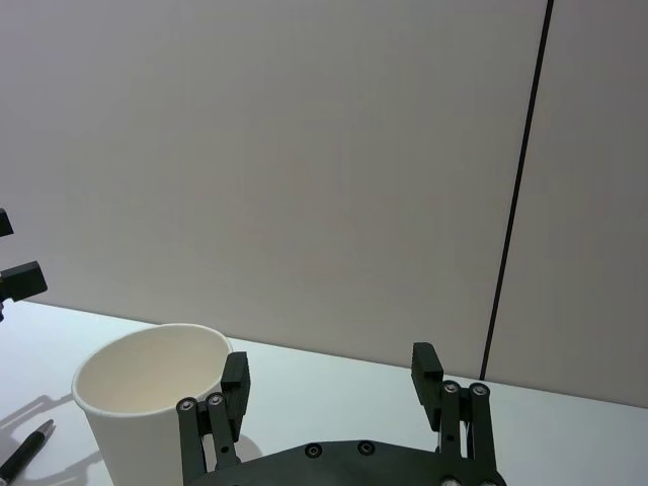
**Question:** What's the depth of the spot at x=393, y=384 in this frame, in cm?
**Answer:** 39.4 cm

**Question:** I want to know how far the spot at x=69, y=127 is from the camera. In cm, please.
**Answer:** 41.7 cm

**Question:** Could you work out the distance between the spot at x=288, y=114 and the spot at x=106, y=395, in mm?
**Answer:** 257 mm

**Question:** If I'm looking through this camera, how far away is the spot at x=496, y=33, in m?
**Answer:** 0.290 m

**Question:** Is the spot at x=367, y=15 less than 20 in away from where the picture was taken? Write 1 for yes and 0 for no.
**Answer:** 1

